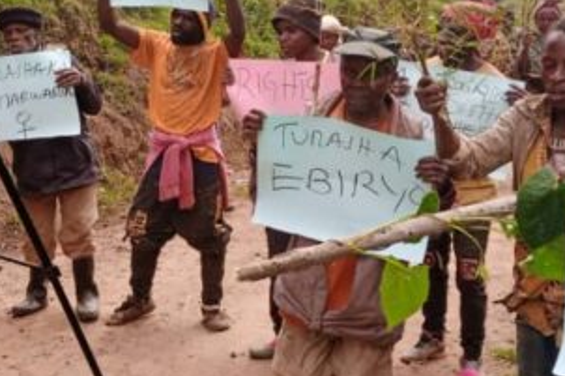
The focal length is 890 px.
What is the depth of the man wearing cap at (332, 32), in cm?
602.9
